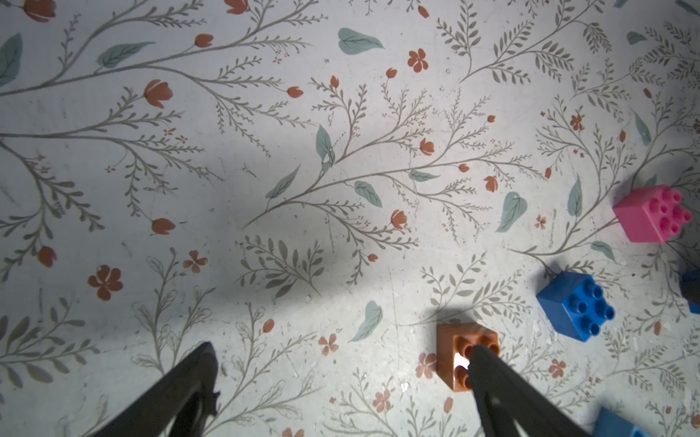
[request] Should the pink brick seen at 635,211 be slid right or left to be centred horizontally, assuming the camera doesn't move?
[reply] left
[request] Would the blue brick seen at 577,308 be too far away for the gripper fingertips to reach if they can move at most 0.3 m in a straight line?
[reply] no
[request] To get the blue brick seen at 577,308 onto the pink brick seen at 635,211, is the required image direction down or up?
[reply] up
